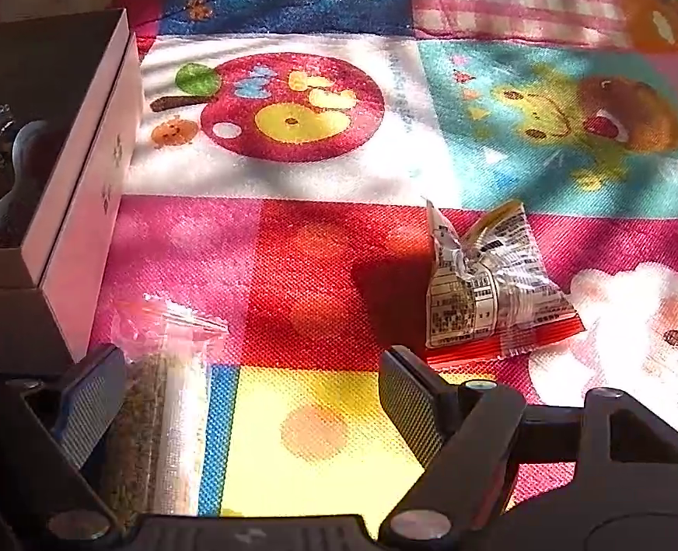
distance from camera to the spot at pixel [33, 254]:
16 cm
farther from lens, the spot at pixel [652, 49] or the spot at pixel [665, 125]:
the spot at pixel [652, 49]
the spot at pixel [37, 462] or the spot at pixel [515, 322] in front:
the spot at pixel [37, 462]
